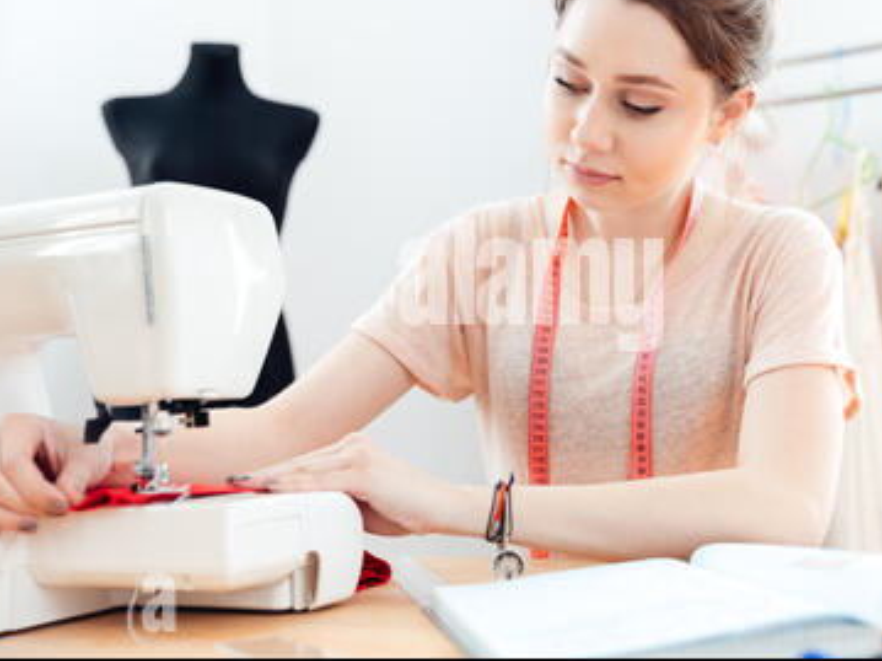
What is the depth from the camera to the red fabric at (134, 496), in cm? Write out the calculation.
Opposite edges: (90, 490), (392, 575)
True size across the view ~ 24.2 cm
Size in the image = sqrt((392 - 90)**2 + (575 - 490)**2) = 314 px
Focal length ~ 960 px
Depth = focal length * true size / size in the image = 960 * 24.2 / 314 = 74.0 cm
